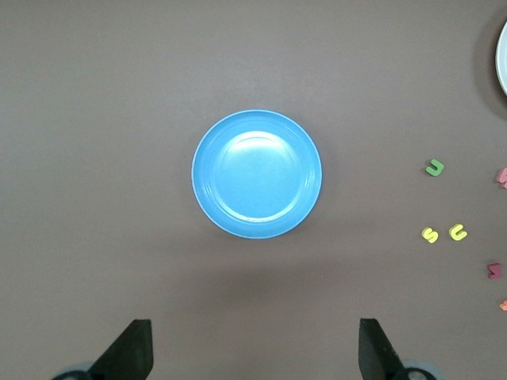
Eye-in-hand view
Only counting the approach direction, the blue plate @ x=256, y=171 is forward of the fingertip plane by 15.6 inches.
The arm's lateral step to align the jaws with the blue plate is 1.0 inches to the left.
